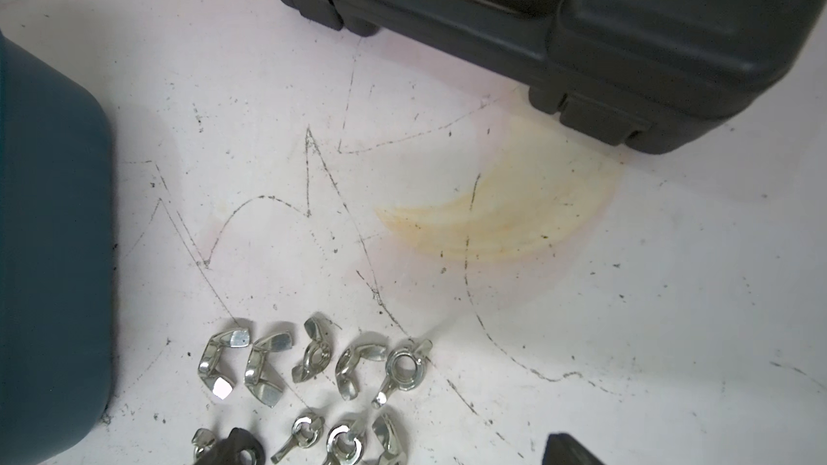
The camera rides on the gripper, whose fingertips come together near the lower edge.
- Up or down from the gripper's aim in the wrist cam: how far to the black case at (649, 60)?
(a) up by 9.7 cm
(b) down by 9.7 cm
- a
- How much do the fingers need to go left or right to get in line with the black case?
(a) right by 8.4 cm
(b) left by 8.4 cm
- a
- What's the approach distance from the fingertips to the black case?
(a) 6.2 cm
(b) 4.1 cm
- a
